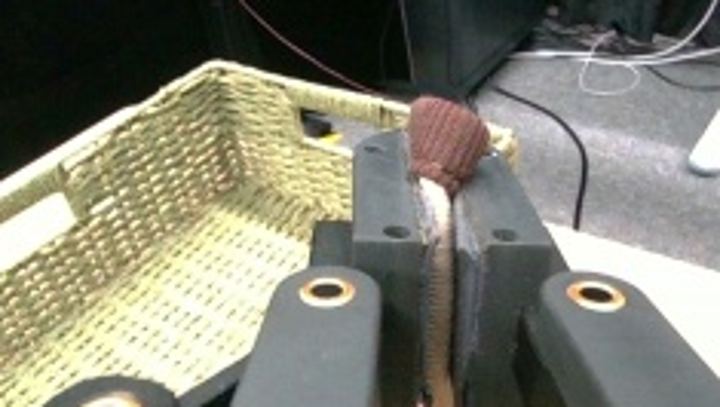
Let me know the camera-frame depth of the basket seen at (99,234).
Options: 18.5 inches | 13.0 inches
18.5 inches
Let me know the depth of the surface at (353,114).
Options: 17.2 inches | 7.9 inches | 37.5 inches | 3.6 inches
17.2 inches
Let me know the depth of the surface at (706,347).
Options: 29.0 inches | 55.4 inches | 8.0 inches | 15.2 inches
15.2 inches
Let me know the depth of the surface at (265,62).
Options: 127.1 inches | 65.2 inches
65.2 inches
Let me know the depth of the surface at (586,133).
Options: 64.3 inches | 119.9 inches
64.3 inches
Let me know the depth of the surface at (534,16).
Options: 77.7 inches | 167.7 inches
77.7 inches
